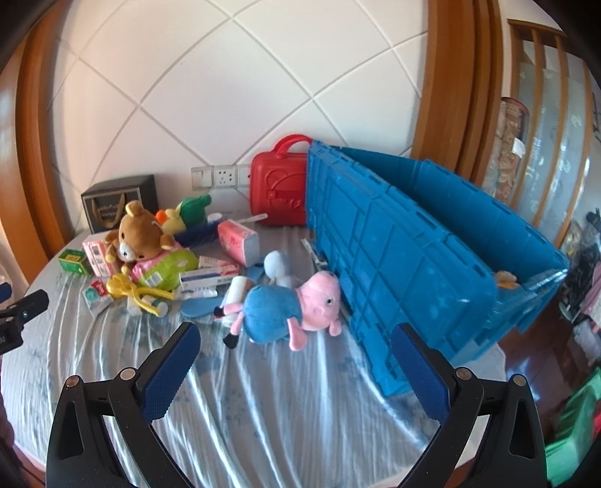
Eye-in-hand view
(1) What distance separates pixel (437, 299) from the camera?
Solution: 0.174 meters
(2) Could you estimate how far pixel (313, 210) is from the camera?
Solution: 0.544 meters
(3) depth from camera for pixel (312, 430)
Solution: 0.283 meters
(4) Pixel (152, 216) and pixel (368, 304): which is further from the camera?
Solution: Pixel (152, 216)
